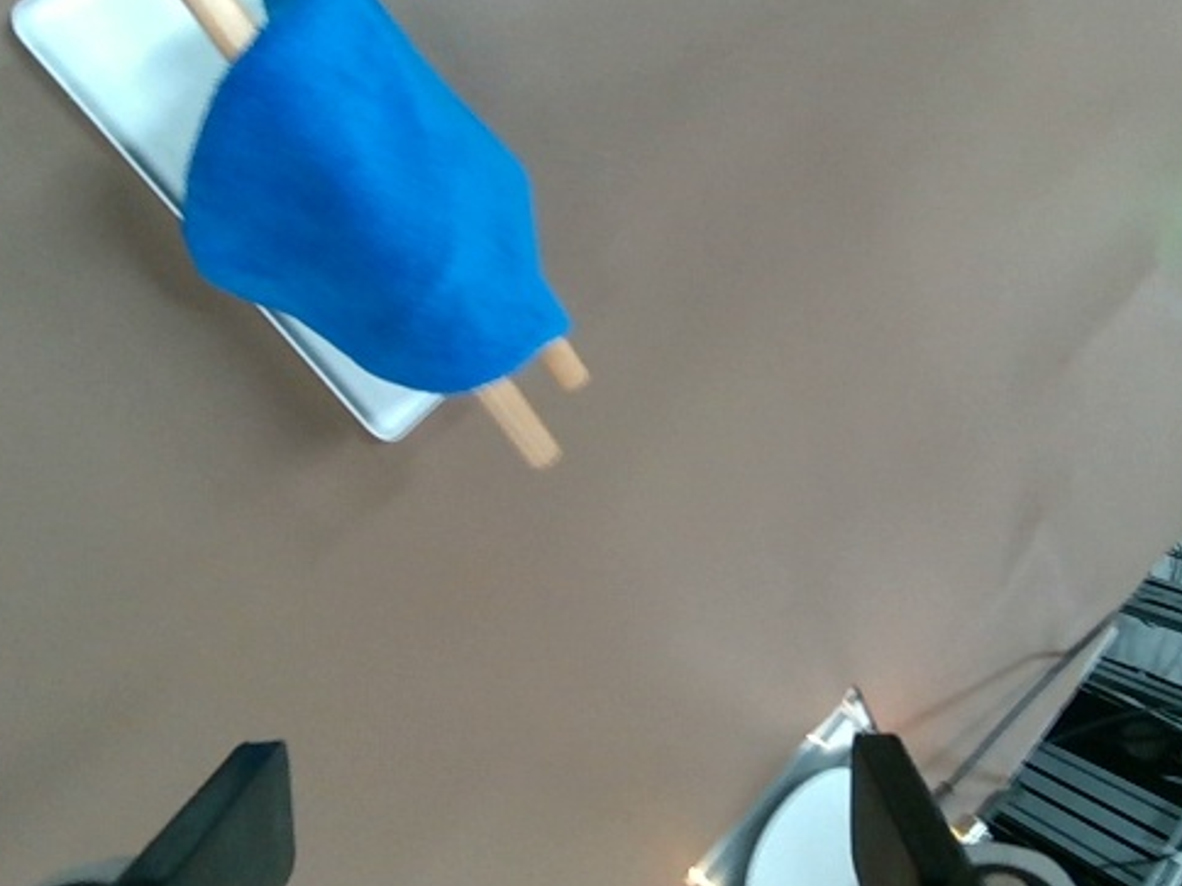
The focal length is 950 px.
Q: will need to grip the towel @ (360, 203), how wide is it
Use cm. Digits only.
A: 14.0
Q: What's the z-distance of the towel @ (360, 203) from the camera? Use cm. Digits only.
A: 32.4
